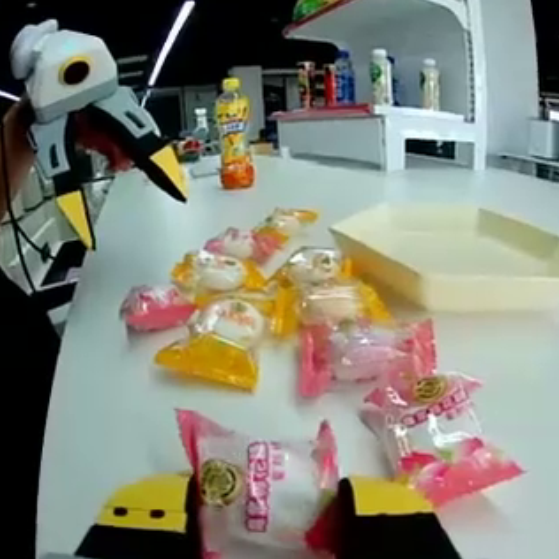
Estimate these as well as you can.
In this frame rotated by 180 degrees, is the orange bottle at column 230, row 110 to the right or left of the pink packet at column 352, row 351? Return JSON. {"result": "right"}
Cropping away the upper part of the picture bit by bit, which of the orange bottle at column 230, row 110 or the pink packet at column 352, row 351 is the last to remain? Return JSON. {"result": "the pink packet"}
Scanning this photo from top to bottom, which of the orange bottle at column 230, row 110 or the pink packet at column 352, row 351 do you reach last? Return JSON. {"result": "the pink packet"}
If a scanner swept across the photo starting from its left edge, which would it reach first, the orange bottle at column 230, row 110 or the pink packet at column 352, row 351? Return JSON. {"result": "the orange bottle"}
